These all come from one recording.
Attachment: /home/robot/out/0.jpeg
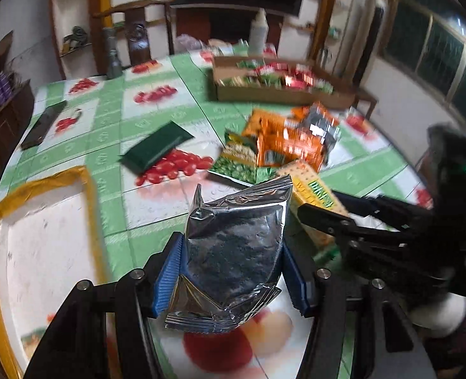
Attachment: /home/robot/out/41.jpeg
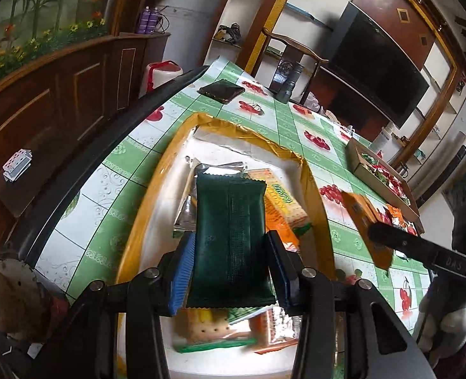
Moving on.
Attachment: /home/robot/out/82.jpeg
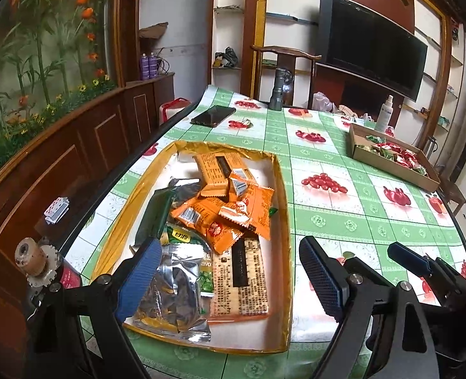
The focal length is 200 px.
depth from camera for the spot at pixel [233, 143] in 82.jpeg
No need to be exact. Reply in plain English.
In camera coordinates, the spot at pixel [233, 143] in 82.jpeg has a depth of 42cm.

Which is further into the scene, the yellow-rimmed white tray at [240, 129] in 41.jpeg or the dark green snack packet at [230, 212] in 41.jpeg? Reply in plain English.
Of the pair the yellow-rimmed white tray at [240, 129] in 41.jpeg and the dark green snack packet at [230, 212] in 41.jpeg, the one farther out is the yellow-rimmed white tray.

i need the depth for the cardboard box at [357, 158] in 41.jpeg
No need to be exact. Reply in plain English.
The cardboard box at [357, 158] in 41.jpeg appears at a camera distance of 44cm.

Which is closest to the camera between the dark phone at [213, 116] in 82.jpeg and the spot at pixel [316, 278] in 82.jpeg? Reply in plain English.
For the dark phone at [213, 116] in 82.jpeg versus the spot at pixel [316, 278] in 82.jpeg, closer to the camera is the spot at pixel [316, 278] in 82.jpeg.

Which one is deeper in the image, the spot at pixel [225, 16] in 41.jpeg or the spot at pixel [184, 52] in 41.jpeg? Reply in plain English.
Measured from the camera, the farther of the spot at pixel [184, 52] in 41.jpeg and the spot at pixel [225, 16] in 41.jpeg is the spot at pixel [184, 52] in 41.jpeg.

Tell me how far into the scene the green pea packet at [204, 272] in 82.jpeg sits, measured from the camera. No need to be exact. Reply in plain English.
Seen from the camera, the green pea packet at [204, 272] in 82.jpeg lies at a depth of 17cm.

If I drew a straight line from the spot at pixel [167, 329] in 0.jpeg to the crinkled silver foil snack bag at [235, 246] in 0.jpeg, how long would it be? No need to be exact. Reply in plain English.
The Euclidean distance from the spot at pixel [167, 329] in 0.jpeg to the crinkled silver foil snack bag at [235, 246] in 0.jpeg measures 10cm.

